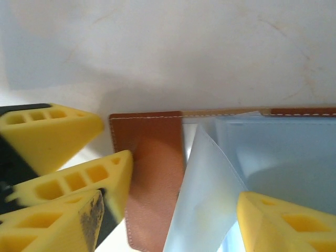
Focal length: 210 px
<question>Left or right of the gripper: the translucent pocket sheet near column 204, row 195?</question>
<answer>Right</answer>
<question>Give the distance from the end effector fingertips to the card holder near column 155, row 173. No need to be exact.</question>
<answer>4 centimeters</answer>
